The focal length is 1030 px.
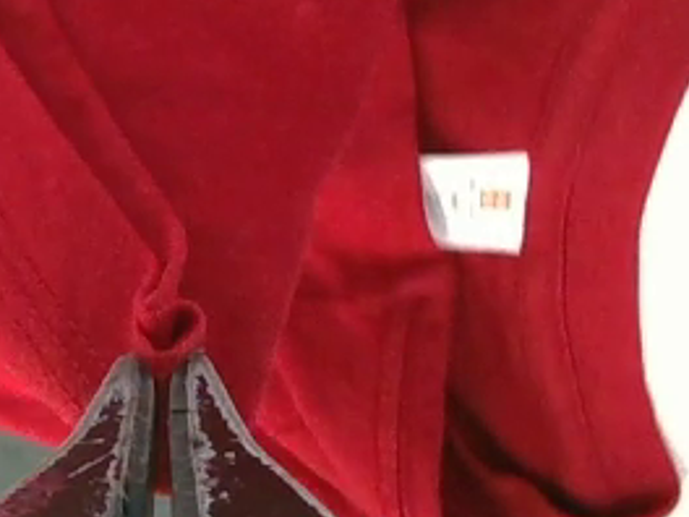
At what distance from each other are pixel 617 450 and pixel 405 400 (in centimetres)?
5.5

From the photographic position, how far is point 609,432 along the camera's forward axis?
26.2cm

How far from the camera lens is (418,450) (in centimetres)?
24.9

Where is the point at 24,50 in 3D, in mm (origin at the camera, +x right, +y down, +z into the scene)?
(-68, -44, 210)

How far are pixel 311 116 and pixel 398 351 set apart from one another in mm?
67

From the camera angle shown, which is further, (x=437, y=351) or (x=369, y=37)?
(x=437, y=351)

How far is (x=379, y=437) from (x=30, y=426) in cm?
12.5

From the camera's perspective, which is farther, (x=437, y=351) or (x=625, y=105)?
(x=437, y=351)

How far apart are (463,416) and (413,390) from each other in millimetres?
26

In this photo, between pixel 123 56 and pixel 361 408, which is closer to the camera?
pixel 123 56

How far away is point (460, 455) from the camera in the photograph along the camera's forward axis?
26.9 centimetres

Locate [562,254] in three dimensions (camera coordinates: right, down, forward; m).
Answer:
(0.048, -0.001, 0.241)

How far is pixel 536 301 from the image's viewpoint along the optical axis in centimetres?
24.8

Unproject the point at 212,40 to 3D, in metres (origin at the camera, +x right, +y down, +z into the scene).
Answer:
(-0.028, -0.046, 0.213)

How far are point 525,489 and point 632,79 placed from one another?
108 millimetres

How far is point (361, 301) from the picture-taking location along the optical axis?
25.2cm

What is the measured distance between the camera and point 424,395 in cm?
24.9

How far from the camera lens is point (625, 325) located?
24.7 centimetres

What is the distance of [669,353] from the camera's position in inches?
9.92

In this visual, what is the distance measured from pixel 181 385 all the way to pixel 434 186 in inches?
5.03

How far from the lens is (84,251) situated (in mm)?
195
